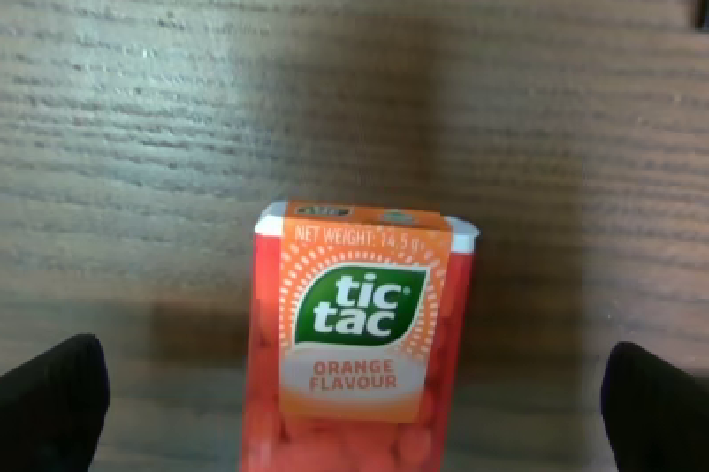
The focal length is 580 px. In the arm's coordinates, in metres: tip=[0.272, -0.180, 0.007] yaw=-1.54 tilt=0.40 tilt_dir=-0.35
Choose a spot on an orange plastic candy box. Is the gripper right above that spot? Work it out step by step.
Orange plastic candy box: pixel (359, 313)
Where the gripper would land: (344, 377)
Error right in the image ≈ 0.001 m
Error up in the image ≈ 0.014 m
Image right, in the arm's axes = (cos(yaw), sin(yaw)) = (cos(-1.54), sin(-1.54)) = (0.031, -1.000)
Image up, in the arm's axes = (-sin(yaw), cos(yaw)) = (1.000, 0.031)
Move = error right · image right + error up · image up = 0.001 · (0.031, -1.000) + 0.014 · (1.000, 0.031) = (0.014, -0.001) m
Target = tip + move = (0.272, -0.180) + (0.014, -0.001) = (0.286, -0.181) m
Distance to move = √(0.014² + (-0.001)²) = 0.014 m
Lined up (within 0.02 m)? 0.014 < 0.02, so yes
